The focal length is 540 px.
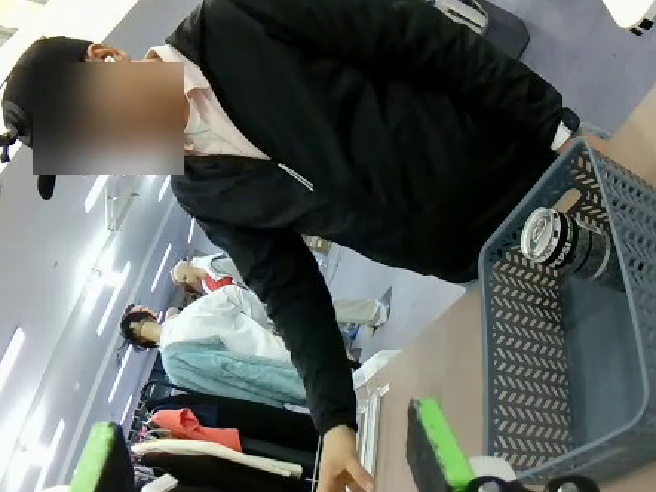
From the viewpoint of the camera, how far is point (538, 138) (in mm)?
757

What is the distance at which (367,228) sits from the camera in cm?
79.5

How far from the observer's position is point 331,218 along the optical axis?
785 mm

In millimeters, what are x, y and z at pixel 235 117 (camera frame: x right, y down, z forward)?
(-123, -174, 709)

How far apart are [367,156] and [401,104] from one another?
86mm

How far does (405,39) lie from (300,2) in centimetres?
14.6

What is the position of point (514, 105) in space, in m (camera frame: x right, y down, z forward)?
(0.267, -0.196, 0.723)

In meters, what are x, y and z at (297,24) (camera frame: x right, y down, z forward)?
(-0.035, -0.288, 0.663)

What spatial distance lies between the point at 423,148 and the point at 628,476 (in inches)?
19.38

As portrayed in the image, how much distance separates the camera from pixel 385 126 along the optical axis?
0.718 m

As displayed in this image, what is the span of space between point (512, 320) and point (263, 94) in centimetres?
43.0

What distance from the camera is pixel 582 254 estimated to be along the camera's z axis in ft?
1.707

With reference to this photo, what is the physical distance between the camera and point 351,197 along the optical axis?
750 mm

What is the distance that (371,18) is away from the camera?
66.7 cm

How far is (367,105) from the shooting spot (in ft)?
2.324

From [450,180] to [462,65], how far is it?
6.34 inches

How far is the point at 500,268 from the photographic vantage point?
65.9cm

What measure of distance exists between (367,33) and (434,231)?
1.006 feet
